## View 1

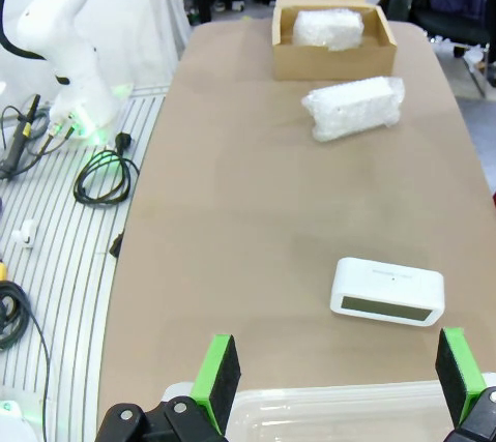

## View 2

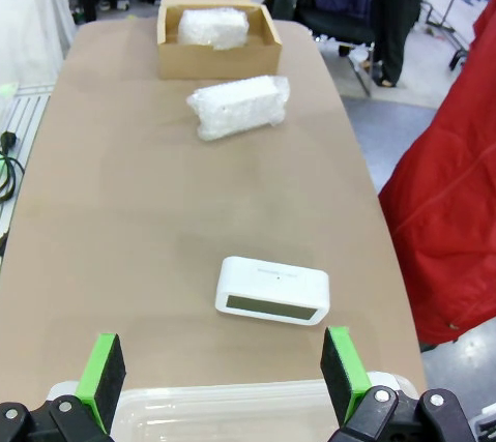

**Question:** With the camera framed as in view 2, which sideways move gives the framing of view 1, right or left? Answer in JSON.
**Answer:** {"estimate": "left"}

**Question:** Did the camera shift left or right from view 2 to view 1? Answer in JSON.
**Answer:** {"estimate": "left"}

